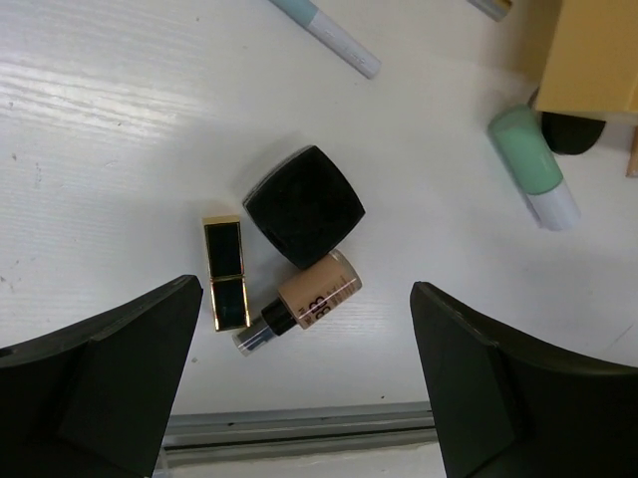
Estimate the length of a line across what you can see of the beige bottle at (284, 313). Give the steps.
Real span: about 9.5 cm
Edge pixels: (238, 347), (350, 266)
Span in pixels = sqrt((350 - 238)^2 + (347 - 266)^2) = 138 px
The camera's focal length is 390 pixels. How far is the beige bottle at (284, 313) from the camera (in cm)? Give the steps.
Depth = focal length * real span / span in pixels = 390 * 9.5 / 138 = 26.8 cm
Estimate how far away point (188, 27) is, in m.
0.232
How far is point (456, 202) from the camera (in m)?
0.324
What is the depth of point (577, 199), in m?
0.369
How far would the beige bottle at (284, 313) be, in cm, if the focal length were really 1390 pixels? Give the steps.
Depth = focal length * real span / span in pixels = 1390 * 9.5 / 138 = 95.7 cm
